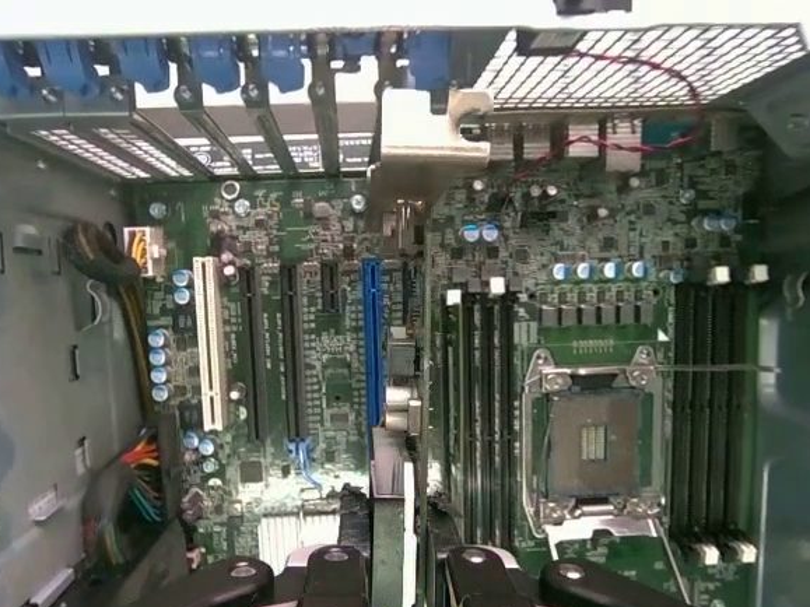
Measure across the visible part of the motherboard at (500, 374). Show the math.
Physical size ≈ 31.6 cm
Endpoints: (152, 361), (753, 385)
Size in pixels = √((753 - 152)² + (385 - 361)²) = 601 px
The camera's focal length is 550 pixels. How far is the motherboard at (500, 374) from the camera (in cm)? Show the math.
Distance from the camera = focal length · physical size / size in pixels = 550 · 31.6 / 601 = 28.9 cm
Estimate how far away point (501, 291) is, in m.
0.265
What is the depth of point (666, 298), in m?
0.289
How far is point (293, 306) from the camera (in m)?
0.279
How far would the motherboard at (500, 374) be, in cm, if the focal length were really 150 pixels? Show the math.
Distance from the camera = focal length · physical size / size in pixels = 150 · 31.6 / 601 = 7.9 cm
